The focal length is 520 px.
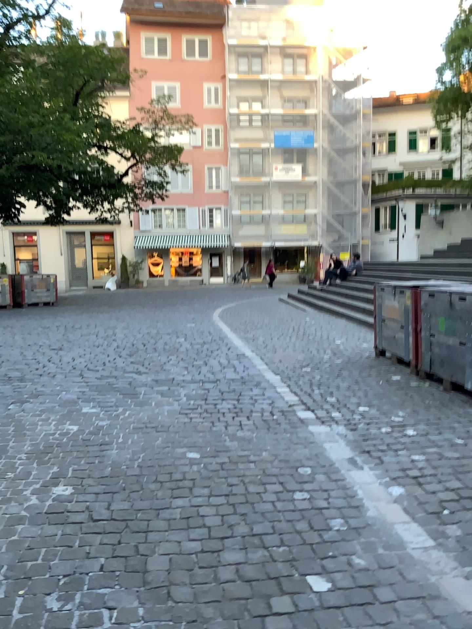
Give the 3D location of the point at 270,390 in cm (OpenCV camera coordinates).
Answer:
(33, 77, 485)

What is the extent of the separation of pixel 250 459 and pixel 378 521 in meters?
0.98

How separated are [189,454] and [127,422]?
2.63 feet

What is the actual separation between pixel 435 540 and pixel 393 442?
121 centimetres

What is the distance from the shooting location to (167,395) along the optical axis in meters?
4.71

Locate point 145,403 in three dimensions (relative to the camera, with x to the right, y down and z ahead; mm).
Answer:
(-772, 819, 4484)

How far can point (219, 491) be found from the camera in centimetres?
284

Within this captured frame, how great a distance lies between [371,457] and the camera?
3314mm

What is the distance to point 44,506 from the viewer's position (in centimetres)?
264

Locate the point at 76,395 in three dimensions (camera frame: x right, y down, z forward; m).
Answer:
(-1.40, 0.78, 4.62)

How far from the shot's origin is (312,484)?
2.94 m

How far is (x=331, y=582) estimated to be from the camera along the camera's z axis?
6.78 ft

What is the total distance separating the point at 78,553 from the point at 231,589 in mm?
694

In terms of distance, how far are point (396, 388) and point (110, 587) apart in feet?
11.2

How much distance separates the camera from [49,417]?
4.00 metres

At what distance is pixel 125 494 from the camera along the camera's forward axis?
2.80 meters

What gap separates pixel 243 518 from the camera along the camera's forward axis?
2551 millimetres

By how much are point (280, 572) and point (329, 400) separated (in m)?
2.51
